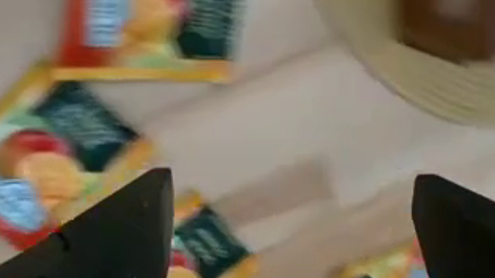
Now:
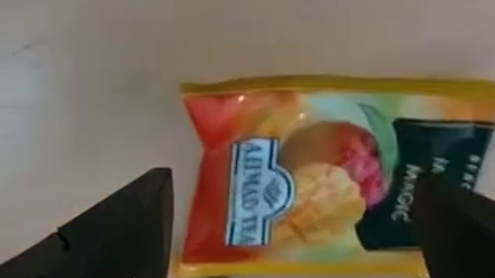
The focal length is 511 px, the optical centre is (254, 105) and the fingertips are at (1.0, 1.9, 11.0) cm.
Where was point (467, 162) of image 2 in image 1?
out of view
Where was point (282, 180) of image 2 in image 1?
out of view
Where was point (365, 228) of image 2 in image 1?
[176, 40]
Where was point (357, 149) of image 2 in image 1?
out of view
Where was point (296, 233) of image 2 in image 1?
[133, 40]
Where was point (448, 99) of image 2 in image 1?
out of view
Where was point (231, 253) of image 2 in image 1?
[91, 55]
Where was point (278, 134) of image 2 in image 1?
out of view
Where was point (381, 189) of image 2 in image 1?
[182, 9]
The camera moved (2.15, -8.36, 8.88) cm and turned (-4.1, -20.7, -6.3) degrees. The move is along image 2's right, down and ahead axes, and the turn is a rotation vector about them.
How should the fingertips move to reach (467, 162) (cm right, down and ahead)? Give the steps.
In image 1: out of view, so can't triangulate
Depth ≈ 14.1 cm
Right of the camera = (x − centre x) × depth / focal length = (467 − 254) × 14.1 / 511 = 5.9 cm
Down from the camera = (y − centre y) × depth / focal length = (162 − 105) × 14.1 / 511 = 1.6 cm
From the fingertips = (right, down, depth) − fingertips = (5.9, 1.6, 14.1) − (1.0, 1.9, 11.0) = (4.9, -0.3, 3.1) cm
If I closed now, would that point be between the fingertips? no
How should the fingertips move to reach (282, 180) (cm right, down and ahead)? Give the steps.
In image 1: out of view, so can't triangulate
Depth ≈ 13.7 cm
Right of the camera = (x − centre x) × depth / focal length = (282 − 254) × 13.7 / 511 = 0.8 cm
Down from the camera = (y − centre y) × depth / focal length = (180 − 105) × 13.7 / 511 = 2.0 cm
From the fingertips = (right, down, depth) − fingertips = (0.8, 2.0, 13.7) − (1.0, 1.9, 11.0) = (-0.2, 0.1, 2.7) cm
If I closed now, would that point be between the fingertips? no
